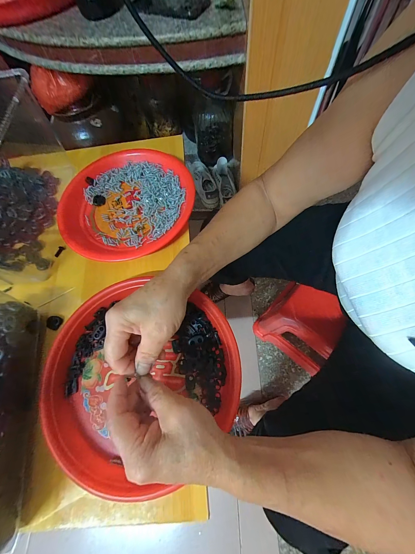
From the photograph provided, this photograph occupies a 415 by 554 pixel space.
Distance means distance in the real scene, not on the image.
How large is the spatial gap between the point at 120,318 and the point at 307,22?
0.62 meters

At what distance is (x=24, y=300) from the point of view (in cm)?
33.8

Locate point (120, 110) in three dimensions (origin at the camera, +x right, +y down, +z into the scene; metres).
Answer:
(-0.334, -0.642, 0.831)

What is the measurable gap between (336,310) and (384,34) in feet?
1.78

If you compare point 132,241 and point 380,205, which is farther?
point 132,241

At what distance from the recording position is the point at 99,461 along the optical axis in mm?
245

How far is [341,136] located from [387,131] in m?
0.04

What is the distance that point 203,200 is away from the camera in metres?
0.91

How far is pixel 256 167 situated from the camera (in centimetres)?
73.5

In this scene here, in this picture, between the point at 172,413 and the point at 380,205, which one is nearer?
the point at 172,413

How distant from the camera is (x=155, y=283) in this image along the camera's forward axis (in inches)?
8.33

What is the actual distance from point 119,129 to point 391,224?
1.10 metres

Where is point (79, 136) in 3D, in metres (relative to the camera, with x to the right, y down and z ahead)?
(-0.480, -0.526, 0.809)

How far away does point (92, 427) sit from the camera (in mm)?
264

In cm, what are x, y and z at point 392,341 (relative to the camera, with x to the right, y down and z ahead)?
(18.9, 6.5, 22.1)

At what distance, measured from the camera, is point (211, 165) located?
1017 mm

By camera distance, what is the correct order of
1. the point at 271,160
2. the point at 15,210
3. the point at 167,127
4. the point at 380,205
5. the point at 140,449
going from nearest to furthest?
the point at 140,449 < the point at 380,205 < the point at 15,210 < the point at 271,160 < the point at 167,127

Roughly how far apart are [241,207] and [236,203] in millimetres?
15

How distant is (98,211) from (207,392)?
13.41 inches

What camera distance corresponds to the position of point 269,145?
2.055ft

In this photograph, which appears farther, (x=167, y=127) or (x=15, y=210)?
(x=167, y=127)

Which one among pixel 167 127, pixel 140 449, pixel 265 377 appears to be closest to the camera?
pixel 140 449

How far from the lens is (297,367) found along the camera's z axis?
2.407 feet
